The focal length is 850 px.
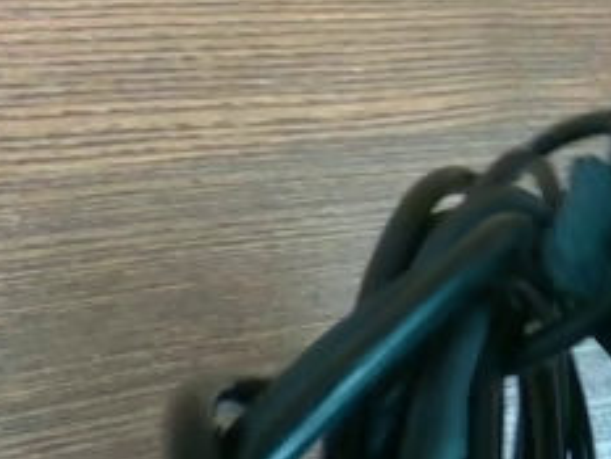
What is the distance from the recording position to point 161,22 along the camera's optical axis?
0.756 feet

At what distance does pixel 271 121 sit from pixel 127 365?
0.250 ft

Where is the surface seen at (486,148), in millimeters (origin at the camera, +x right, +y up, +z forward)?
(54, 24, 253)

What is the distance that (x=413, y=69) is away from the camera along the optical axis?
9.99 inches

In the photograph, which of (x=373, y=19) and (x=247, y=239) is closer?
(x=247, y=239)

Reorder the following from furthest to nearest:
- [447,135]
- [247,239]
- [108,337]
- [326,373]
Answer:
1. [447,135]
2. [247,239]
3. [108,337]
4. [326,373]

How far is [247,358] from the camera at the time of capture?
0.679 ft

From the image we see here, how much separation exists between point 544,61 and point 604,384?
103mm

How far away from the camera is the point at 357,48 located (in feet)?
0.82

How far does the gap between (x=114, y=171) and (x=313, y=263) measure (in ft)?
0.18

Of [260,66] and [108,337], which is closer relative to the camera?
[108,337]

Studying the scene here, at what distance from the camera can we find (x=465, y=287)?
97 mm

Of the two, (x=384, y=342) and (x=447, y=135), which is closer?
(x=384, y=342)

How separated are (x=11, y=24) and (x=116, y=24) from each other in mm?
25

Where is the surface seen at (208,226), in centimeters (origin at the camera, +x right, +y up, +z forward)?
(-2.4, 0.0, 21.5)

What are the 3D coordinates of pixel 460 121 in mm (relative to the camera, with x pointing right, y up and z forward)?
(46, 31, 253)

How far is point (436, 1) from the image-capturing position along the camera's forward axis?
265mm

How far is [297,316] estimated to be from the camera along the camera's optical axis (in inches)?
8.46

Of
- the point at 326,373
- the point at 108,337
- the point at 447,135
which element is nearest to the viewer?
the point at 326,373

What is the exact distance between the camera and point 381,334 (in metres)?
0.09

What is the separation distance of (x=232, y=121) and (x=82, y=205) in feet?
0.15

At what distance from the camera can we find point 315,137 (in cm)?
23.5
